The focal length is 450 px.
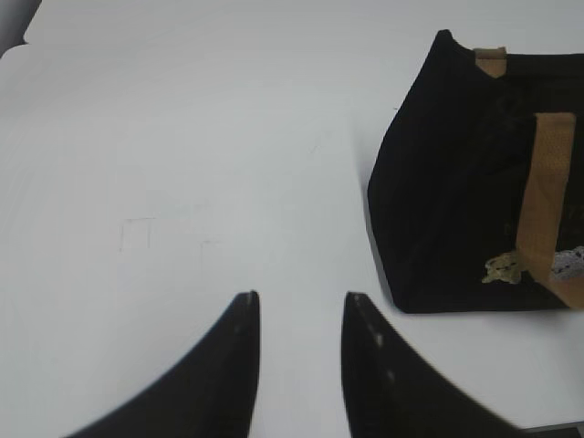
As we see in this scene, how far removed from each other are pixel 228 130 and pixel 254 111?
0.048 meters

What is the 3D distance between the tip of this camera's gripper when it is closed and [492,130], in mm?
231

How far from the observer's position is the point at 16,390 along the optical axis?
35.1 cm

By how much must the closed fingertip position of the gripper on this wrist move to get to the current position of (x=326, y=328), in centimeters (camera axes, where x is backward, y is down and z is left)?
(-26.9, 7.6, -2.7)

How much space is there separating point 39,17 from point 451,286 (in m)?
0.763

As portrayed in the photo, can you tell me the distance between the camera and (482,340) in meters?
0.384

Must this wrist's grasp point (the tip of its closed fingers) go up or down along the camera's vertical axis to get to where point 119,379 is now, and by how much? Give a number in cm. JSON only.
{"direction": "down", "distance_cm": 10.7}

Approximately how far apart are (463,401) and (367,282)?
35.3 cm

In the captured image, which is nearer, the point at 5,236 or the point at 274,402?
the point at 274,402

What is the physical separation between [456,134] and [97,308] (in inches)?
13.07

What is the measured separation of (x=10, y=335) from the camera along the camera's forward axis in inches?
15.00

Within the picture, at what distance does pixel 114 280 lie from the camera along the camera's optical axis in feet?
1.372

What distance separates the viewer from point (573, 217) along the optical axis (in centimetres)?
31.5

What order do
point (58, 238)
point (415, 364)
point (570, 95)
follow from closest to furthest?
1. point (415, 364)
2. point (570, 95)
3. point (58, 238)

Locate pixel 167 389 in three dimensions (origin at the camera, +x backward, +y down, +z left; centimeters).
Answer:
(-7.3, 3.0, 2.0)

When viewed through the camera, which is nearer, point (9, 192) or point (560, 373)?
point (560, 373)

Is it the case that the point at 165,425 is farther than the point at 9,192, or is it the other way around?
the point at 9,192

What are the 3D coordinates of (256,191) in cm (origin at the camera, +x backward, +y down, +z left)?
(-49.5, -1.4, 3.9)

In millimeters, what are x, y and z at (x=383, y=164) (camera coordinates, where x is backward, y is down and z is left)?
(-442, -39, -90)

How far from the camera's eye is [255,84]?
629mm

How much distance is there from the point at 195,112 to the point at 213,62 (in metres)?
0.120

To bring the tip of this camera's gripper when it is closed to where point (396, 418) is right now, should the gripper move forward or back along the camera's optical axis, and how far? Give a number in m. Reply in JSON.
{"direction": "back", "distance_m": 0.052}

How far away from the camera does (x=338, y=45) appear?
0.702 m

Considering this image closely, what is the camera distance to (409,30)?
2.412ft

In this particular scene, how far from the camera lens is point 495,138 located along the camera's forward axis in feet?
0.966

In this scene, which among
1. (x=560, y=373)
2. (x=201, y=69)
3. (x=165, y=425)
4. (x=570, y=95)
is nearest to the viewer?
(x=165, y=425)

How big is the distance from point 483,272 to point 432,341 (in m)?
0.076
